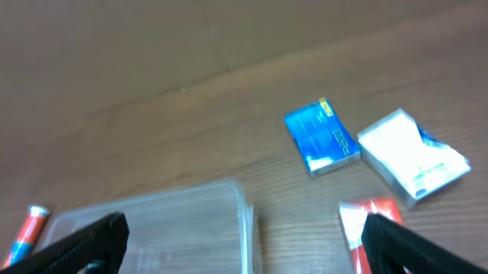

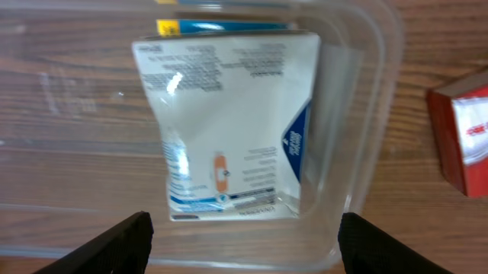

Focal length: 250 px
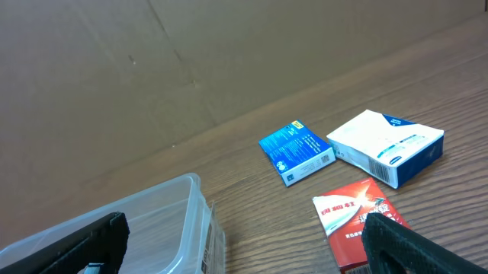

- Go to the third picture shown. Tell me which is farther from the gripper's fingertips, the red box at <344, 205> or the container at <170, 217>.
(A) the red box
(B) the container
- B
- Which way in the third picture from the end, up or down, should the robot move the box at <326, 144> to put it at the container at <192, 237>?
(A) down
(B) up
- A
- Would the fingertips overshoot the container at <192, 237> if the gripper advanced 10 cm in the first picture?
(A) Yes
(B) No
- B
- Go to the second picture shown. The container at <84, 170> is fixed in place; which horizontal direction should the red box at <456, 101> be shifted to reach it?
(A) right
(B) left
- B
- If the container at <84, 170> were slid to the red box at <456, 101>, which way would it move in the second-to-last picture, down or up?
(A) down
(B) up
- B
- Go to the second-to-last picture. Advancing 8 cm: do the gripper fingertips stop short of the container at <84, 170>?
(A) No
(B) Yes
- B
